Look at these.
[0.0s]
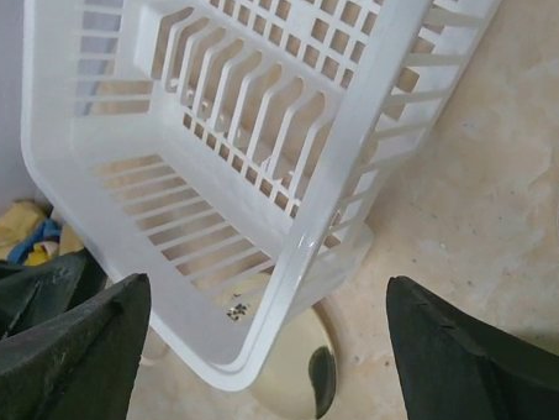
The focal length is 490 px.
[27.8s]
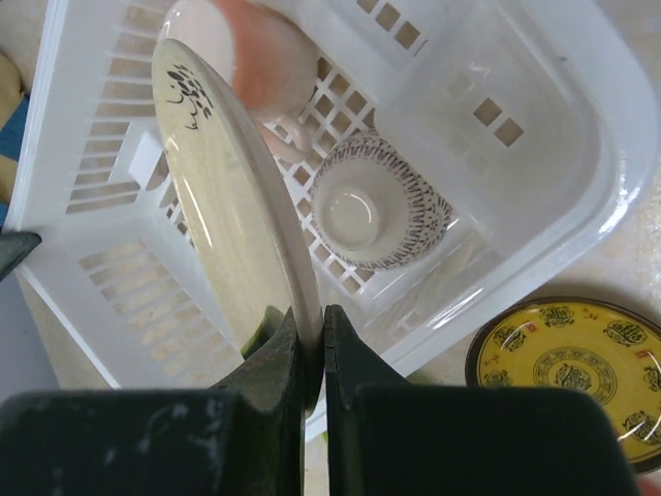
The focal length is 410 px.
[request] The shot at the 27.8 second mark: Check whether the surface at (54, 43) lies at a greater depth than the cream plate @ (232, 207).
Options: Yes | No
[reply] Yes
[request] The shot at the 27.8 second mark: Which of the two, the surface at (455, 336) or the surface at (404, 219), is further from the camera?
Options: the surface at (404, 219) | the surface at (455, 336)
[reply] the surface at (404, 219)
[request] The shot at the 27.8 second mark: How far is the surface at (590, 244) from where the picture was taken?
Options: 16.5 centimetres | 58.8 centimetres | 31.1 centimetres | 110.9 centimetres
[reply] 16.5 centimetres
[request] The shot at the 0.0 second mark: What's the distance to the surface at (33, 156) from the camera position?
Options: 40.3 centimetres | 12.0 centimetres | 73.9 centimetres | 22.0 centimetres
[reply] 40.3 centimetres
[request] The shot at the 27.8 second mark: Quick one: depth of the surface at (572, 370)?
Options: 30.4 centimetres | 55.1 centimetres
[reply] 30.4 centimetres
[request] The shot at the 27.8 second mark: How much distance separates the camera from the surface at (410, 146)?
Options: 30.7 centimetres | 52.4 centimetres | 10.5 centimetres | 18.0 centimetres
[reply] 30.7 centimetres
